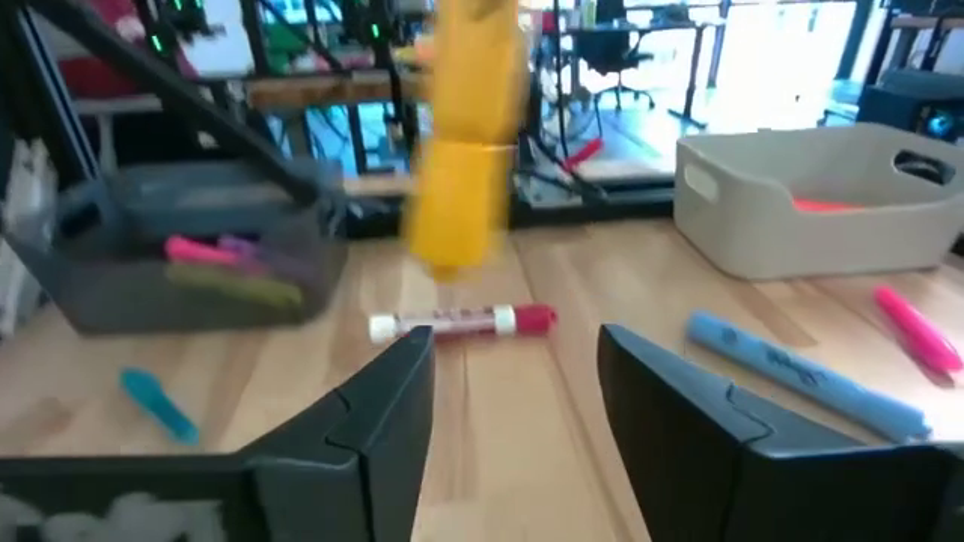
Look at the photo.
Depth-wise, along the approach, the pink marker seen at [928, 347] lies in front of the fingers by 156 mm.
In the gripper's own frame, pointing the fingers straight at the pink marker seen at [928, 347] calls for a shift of 255 mm right and 89 mm down.
